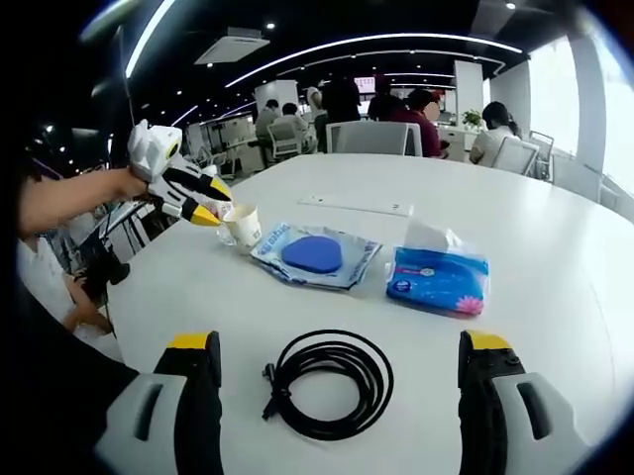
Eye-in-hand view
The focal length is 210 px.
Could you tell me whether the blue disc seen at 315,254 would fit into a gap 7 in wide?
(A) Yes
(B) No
(A) Yes
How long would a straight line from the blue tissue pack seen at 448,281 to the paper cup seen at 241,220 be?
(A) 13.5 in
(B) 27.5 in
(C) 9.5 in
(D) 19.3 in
(A) 13.5 in
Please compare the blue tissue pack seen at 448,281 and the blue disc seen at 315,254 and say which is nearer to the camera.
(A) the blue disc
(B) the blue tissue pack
(B) the blue tissue pack
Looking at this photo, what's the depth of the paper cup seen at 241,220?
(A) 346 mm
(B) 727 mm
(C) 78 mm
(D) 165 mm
(A) 346 mm
